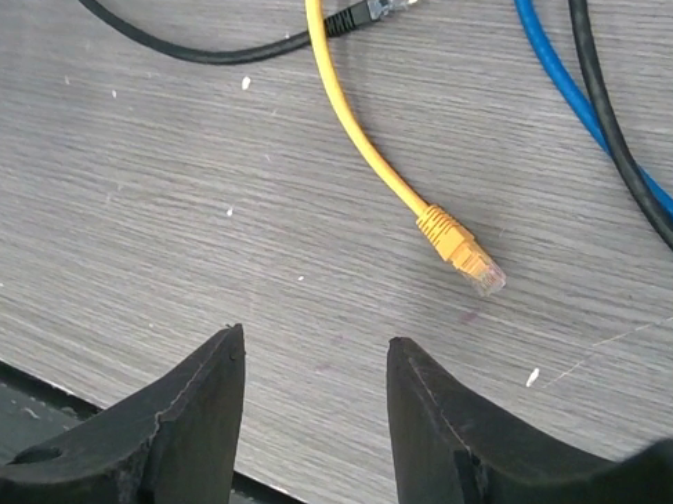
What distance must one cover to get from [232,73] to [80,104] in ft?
0.320

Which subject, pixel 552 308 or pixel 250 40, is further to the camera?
pixel 250 40

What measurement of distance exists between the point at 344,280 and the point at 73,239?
165 mm

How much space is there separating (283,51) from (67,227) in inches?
6.37

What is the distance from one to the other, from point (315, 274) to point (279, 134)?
68 millimetres

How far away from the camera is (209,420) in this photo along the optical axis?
106 mm

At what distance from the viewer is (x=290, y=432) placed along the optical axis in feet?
0.946

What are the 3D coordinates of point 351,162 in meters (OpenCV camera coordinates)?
(0.007, -0.040, 0.271)

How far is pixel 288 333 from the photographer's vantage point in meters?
0.287

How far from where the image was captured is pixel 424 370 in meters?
0.114

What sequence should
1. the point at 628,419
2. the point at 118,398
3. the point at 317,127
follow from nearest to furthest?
1. the point at 628,419
2. the point at 317,127
3. the point at 118,398

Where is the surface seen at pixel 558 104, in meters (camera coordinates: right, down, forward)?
(0.087, -0.058, 0.238)

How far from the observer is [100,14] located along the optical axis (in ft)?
1.005

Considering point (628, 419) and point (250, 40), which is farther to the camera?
point (250, 40)

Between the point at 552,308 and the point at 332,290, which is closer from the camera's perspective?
the point at 552,308

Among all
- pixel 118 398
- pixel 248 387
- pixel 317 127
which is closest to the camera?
pixel 317 127

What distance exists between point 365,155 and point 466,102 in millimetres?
47

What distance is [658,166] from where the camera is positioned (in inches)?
8.88

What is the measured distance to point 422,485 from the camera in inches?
3.68

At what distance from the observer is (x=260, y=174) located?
28.8 centimetres

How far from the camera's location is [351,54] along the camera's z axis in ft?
0.880

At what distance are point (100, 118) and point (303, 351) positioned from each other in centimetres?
16.9

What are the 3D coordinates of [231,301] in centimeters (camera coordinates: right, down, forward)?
(-5.3, 2.5, 29.8)
